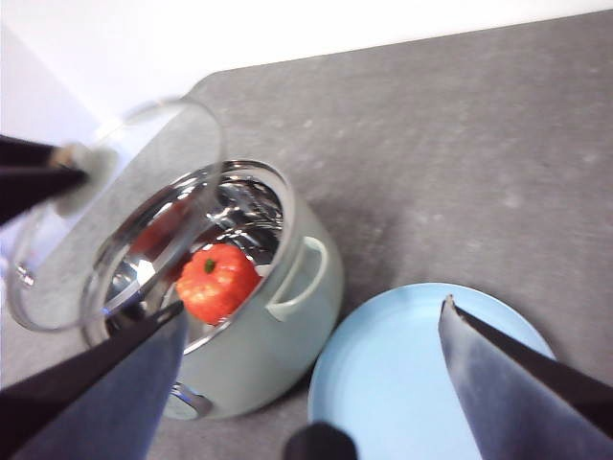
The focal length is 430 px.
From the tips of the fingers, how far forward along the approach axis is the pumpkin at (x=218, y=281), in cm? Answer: 25 centimeters.
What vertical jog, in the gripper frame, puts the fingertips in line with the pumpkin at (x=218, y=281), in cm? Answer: 12 centimeters down.
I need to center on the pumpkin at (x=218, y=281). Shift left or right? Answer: Left.
